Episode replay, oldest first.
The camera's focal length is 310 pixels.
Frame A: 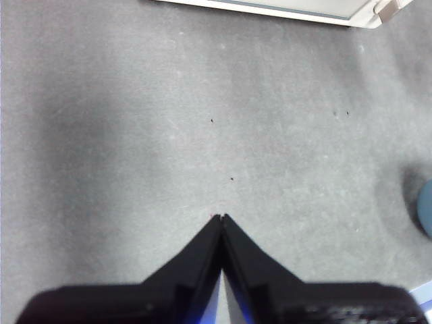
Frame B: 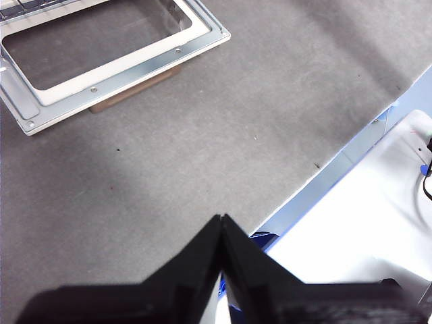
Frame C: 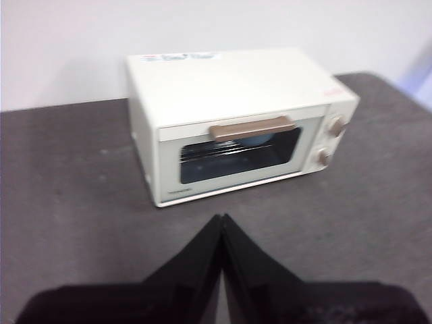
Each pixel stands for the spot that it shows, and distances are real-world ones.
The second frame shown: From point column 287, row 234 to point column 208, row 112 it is 0.20m.
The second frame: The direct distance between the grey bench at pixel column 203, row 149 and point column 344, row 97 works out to 0.26m.
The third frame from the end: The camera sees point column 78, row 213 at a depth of 0.28m.
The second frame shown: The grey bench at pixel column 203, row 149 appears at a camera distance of 0.41m.
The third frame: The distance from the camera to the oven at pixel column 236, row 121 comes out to 0.45m.
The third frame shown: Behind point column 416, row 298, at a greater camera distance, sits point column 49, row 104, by 0.22m.
